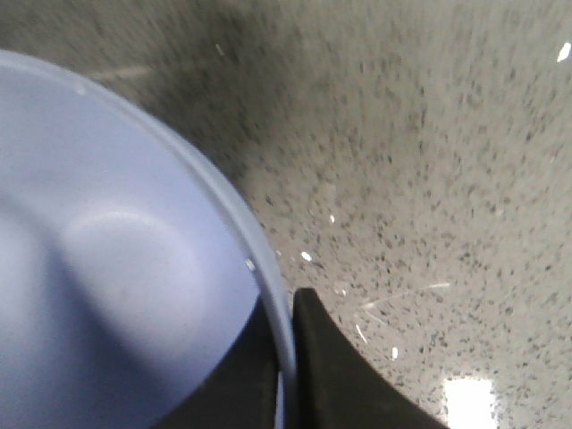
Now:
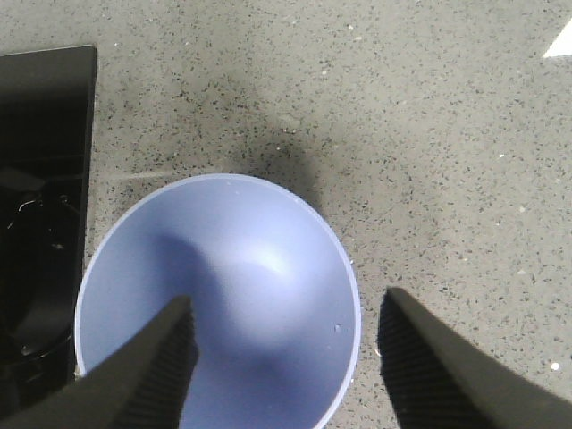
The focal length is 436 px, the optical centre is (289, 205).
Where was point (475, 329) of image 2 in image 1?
[507, 311]
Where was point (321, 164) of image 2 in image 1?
[285, 72]
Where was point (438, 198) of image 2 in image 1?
[463, 121]
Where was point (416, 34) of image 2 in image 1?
out of view
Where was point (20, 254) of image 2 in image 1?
out of view
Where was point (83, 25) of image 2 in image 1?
out of view
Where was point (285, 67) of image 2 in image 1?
out of view
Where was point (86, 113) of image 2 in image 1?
out of view
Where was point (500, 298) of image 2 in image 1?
[546, 269]
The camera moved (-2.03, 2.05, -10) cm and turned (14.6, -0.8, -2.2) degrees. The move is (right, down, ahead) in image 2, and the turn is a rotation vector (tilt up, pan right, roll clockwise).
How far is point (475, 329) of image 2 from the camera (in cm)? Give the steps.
Same point in image 1: (507, 311)
Lens distortion: small
Without the rotation = (507, 311) rotated by (-14.6, 0.8, 2.2) degrees = (531, 451)
Shift in y = 451 - 329 = 122 px
Pixels from centre = 451 - 205 = 246 px
Depth = (focal length × move down - pixels from centre × move ahead) / shift = (436 × 2.05 - 246 × (-10)) / 122 = (893.8 - (-2460)) / 122 = 3353.8 / 122 = 27.5 cm
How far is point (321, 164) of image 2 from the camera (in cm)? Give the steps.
Same point in image 1: (285, 72)
Lens distortion: small
Without the rotation = (285, 72) rotated by (-14.6, 0.8, 2.2) degrees = (294, 187)
Shift in x = 294 - 321 = -27 px
Pixels from centre = 294 - 289 = 5 px
Depth = (focal length × move right - pixels from centre × move ahead) / shift = (436 × (-2.03) - 5 × (-10)) / (-27) = (-885.08 - (-50)) / (-27) = -835.08 / (-27) = 30.9 cm
